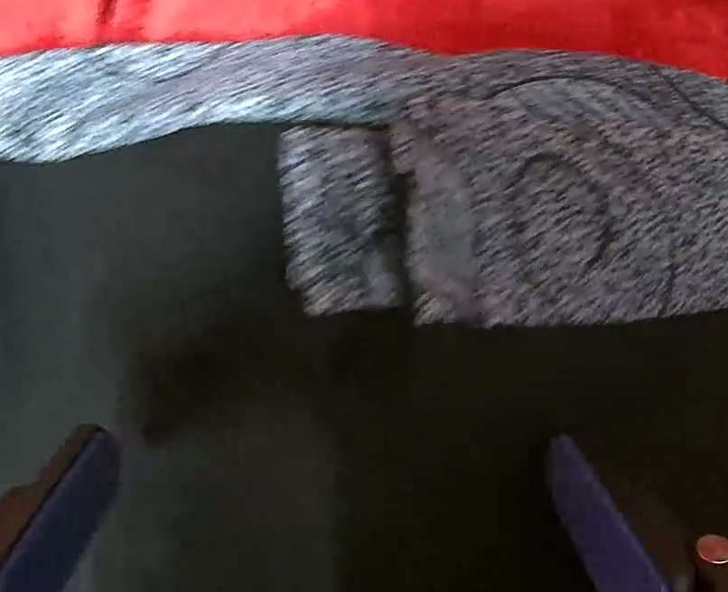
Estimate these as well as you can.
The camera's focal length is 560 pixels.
**Tell me how far into the scene point (33, 572) sits, measured from the camera. Tell me briefly.**
The camera sees point (33, 572) at a depth of 6.9 cm.

**Now determine: point (497, 240) or point (297, 3), which is farther from the camera? Tell me briefly.**
Between point (497, 240) and point (297, 3), the greater distance from the camera belongs to point (297, 3).

**Is it the case that point (469, 500) lies farther from the camera than point (154, 260)?**
no

**In terms of distance to the camera, which is greater: point (704, 16) or point (188, 74)? Tell me briefly.**
Out of point (704, 16) and point (188, 74), the one further from the camera is point (704, 16).

**Can you estimate how far point (297, 3) is from point (704, 16)? Tell me briefly.**
Measured point to point, point (704, 16) and point (297, 3) are 17.8 cm apart.

